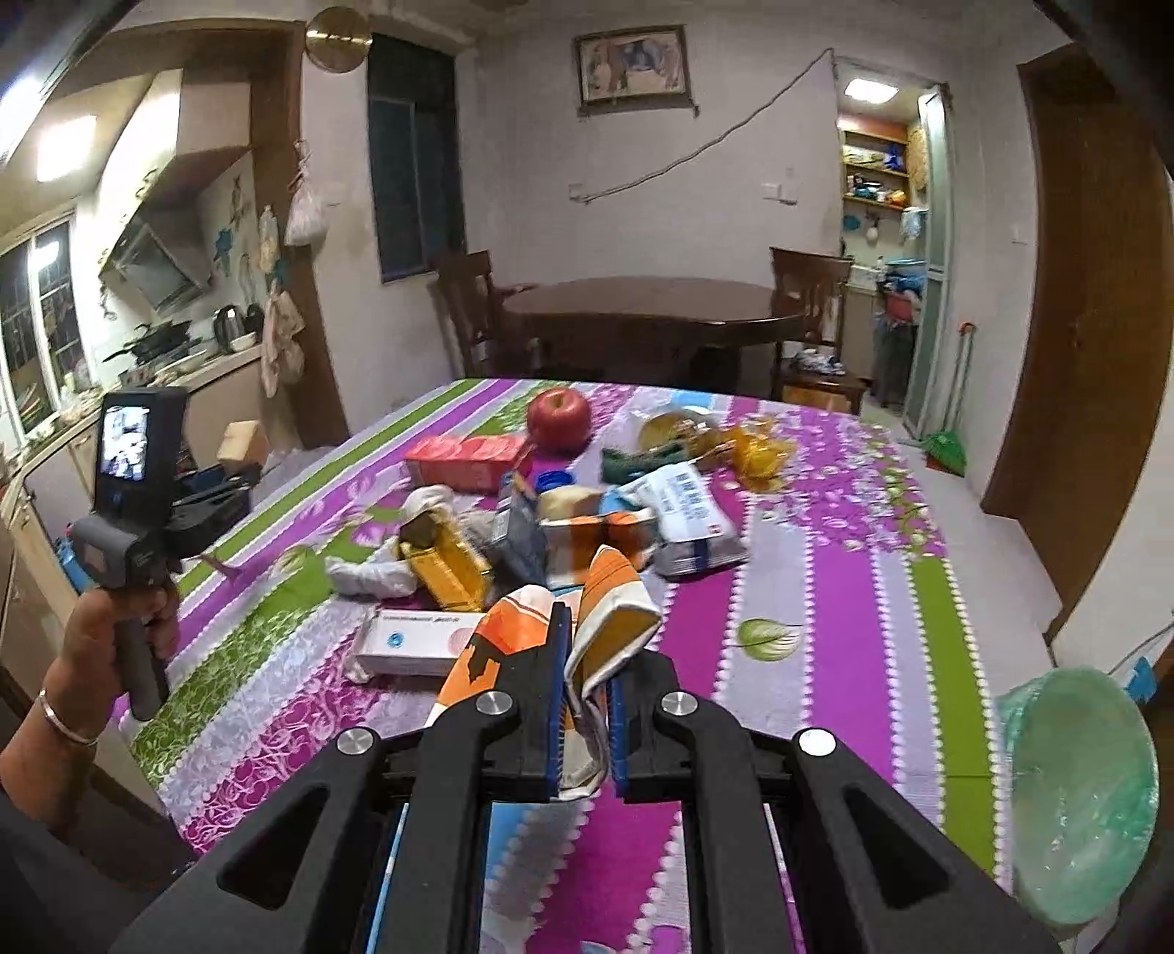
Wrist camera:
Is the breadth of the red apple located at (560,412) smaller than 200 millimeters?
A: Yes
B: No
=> A
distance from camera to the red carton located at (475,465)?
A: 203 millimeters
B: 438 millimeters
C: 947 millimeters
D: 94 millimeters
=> B
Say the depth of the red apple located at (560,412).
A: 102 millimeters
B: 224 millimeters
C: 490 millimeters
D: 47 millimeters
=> C
